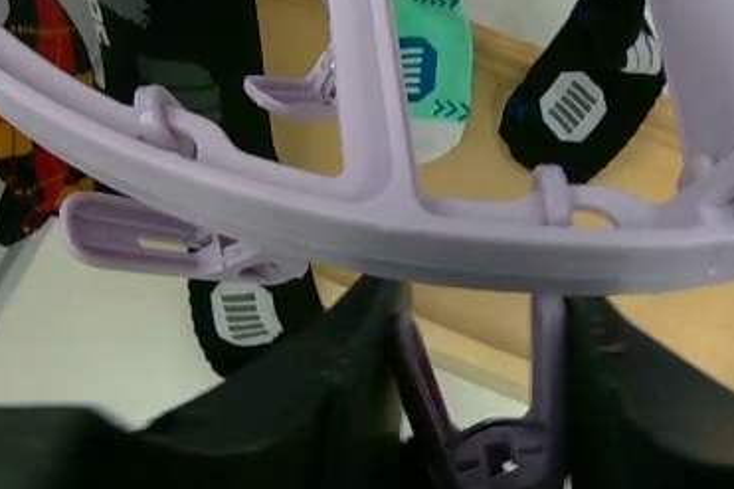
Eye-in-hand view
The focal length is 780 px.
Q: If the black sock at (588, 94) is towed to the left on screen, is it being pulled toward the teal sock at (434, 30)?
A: yes
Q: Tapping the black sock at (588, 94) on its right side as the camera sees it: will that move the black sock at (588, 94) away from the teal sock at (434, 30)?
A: no
